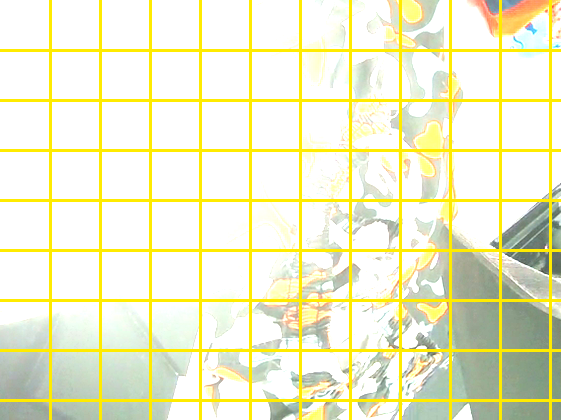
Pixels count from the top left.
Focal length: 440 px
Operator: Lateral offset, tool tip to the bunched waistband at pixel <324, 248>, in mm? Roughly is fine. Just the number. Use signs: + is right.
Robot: -4
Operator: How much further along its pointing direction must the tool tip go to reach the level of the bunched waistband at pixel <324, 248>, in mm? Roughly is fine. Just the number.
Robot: 51
